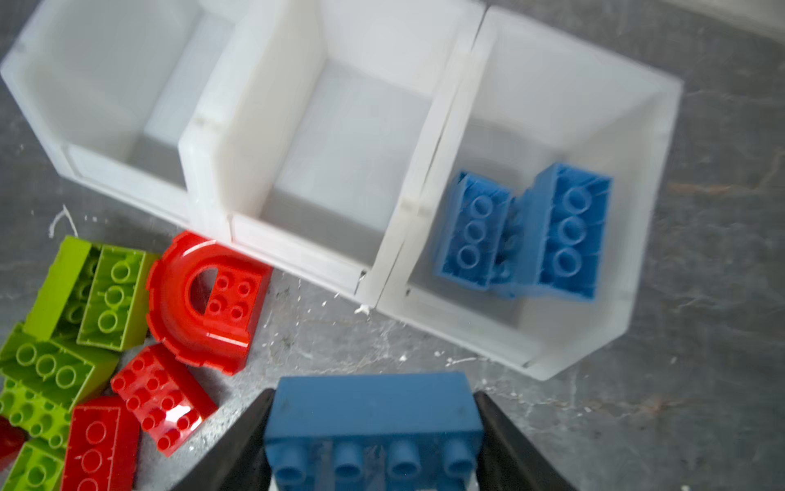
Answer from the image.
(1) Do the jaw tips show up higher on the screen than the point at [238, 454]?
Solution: Yes.
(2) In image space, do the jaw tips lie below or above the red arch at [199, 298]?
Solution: In the photo, the jaw tips are below the red arch at [199, 298].
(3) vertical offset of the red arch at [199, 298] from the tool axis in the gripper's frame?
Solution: It's 0.039 metres down in the gripper's frame.
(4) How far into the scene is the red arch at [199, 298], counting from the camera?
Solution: 0.208 metres from the camera.
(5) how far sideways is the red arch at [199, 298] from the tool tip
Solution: It comes to 0.131 metres left.
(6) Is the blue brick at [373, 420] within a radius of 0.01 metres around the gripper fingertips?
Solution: no
